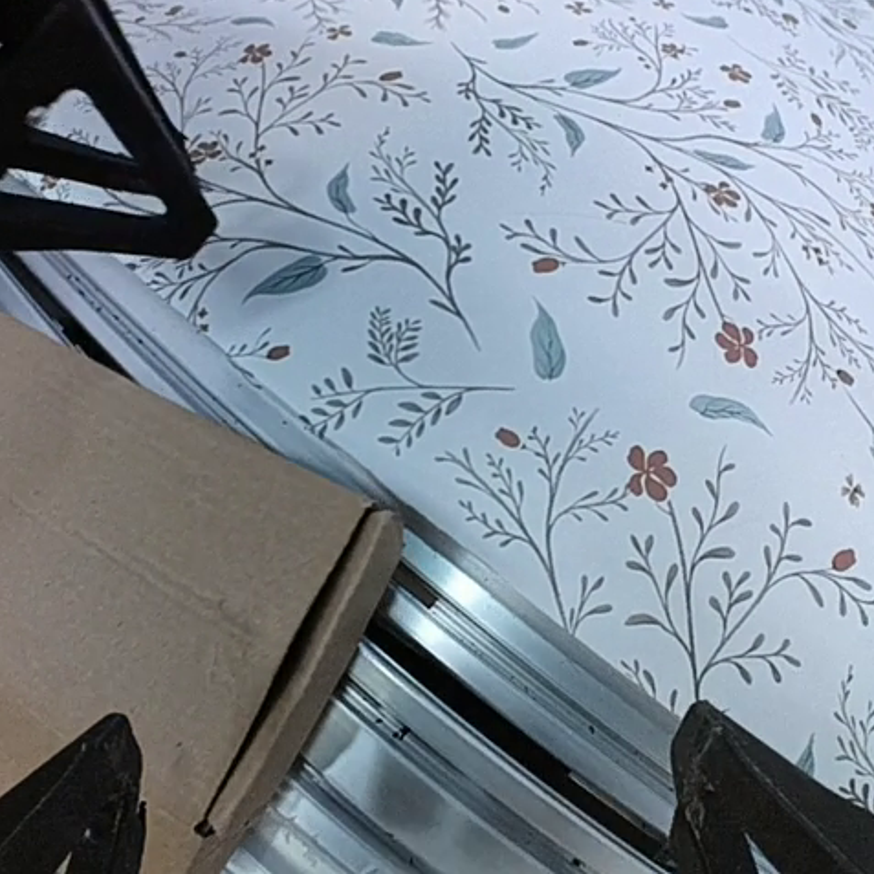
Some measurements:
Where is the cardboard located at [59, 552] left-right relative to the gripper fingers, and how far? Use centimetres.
9.1 centimeters to the left.
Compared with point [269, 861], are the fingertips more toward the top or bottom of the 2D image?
Top.
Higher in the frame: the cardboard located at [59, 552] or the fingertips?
The cardboard located at [59, 552].
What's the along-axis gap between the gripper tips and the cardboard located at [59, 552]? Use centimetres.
Approx. 5.8 centimeters.
